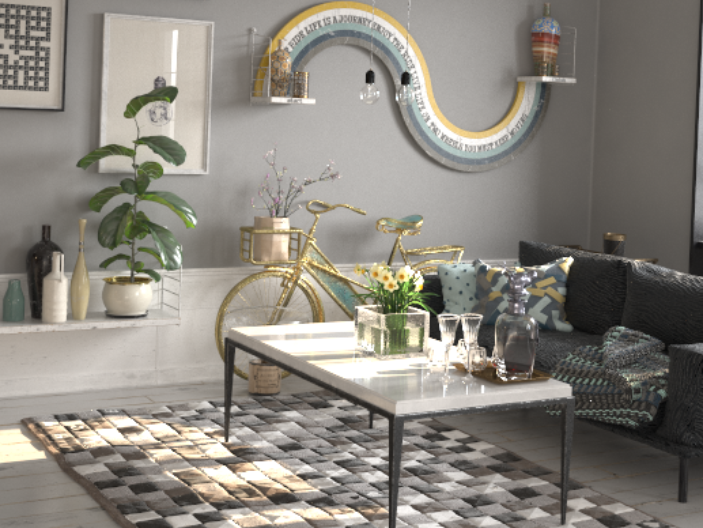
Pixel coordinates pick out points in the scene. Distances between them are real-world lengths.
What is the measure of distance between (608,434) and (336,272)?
1.76 metres

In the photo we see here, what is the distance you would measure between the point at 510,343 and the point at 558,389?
228 mm

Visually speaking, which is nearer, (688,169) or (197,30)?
(197,30)

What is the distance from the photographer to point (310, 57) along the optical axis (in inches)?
258

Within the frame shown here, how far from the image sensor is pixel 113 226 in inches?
233

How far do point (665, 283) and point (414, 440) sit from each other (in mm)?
1345

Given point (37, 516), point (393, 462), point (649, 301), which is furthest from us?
point (649, 301)

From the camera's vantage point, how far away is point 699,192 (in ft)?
22.1

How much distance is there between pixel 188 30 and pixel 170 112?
43 centimetres

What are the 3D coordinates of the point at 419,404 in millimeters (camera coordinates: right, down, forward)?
(223, 453, 3962)

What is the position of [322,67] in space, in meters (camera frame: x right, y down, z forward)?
(-0.16, -1.09, 6.63)

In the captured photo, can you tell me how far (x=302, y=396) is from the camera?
6.11m

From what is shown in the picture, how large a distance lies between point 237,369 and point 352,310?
725 mm

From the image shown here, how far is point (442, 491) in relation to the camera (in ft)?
15.3

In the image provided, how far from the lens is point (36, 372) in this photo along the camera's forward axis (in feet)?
20.1

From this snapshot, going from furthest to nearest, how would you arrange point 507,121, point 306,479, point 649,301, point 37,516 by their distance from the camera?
point 507,121
point 649,301
point 306,479
point 37,516

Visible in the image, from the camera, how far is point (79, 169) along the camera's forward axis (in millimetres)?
6087

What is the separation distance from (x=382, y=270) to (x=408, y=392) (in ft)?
2.85

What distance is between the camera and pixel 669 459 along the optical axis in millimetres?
5223

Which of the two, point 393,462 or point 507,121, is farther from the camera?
point 507,121

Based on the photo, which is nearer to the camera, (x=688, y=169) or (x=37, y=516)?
(x=37, y=516)

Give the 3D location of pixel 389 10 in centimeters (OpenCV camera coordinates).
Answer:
(22, -145, 678)

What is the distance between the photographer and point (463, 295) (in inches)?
246
